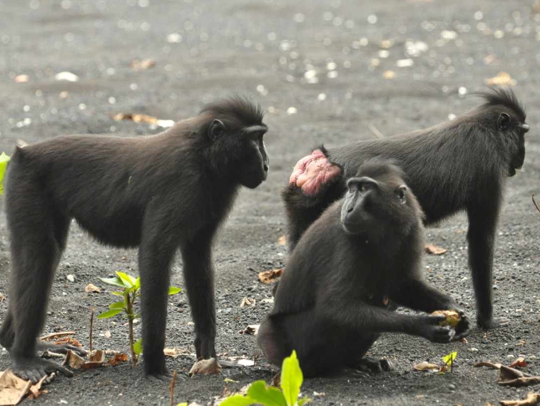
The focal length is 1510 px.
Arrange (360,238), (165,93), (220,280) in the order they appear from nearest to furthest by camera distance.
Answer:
1. (360,238)
2. (220,280)
3. (165,93)

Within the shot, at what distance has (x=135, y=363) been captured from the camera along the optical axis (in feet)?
31.5

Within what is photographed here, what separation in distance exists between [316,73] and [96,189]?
1600cm

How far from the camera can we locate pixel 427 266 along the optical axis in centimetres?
1343

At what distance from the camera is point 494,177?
35.5ft

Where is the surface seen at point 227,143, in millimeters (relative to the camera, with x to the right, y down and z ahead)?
(-264, -371, 9400)

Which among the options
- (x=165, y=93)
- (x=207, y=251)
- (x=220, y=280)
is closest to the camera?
(x=207, y=251)

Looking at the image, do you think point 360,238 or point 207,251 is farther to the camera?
point 207,251

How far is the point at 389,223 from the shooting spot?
843cm

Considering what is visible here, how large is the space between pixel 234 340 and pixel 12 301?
1957 millimetres

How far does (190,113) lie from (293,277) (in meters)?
12.5

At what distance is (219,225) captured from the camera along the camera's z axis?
32.7 feet

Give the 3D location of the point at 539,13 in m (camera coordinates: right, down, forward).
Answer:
(5.43, -3.82, 30.49)

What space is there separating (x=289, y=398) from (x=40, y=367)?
2986 millimetres

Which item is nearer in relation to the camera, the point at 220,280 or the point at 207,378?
the point at 207,378

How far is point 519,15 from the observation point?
30375 mm

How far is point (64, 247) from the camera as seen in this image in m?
10.1

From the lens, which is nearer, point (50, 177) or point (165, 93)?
point (50, 177)

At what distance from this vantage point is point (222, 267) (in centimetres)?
1349

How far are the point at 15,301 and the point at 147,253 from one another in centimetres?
97

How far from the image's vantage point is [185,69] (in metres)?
25.7

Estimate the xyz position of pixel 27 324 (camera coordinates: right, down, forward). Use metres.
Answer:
(-1.49, 0.74, 9.27)

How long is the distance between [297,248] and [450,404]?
1685mm
